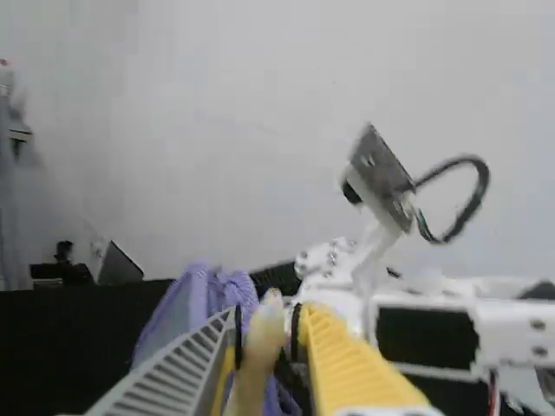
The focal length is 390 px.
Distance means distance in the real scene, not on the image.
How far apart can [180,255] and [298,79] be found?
66.5 centimetres

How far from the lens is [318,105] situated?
2.941ft

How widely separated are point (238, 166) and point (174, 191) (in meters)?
0.310

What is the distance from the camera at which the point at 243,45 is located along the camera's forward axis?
107.4cm

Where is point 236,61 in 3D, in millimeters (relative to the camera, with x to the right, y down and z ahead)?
(-88, -394, 1092)

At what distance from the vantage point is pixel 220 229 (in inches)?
44.68

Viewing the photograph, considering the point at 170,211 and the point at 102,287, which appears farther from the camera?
the point at 170,211

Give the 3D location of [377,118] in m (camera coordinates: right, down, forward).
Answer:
(0.220, -0.172, 0.795)

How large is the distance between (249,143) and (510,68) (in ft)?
2.002

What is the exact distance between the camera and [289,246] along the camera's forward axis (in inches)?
37.57

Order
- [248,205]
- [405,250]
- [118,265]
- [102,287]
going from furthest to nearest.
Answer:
[118,265], [248,205], [405,250], [102,287]

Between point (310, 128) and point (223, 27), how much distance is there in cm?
45.3

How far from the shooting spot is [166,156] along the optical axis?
1.317 m

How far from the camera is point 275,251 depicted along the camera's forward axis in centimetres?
98.7

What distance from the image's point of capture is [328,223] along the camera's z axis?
87.6cm

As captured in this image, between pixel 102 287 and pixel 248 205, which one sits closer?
pixel 102 287

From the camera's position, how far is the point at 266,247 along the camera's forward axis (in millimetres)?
1007
